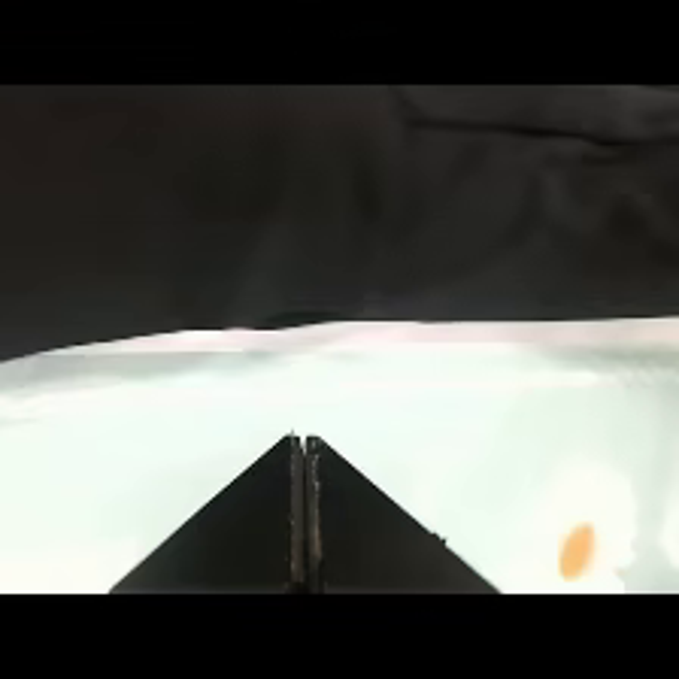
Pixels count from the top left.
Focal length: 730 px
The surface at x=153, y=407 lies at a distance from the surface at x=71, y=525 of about 5.5 centimeters.
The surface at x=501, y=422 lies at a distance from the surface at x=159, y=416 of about 20.2 centimeters.
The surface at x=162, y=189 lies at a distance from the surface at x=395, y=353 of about 14.2 centimeters.
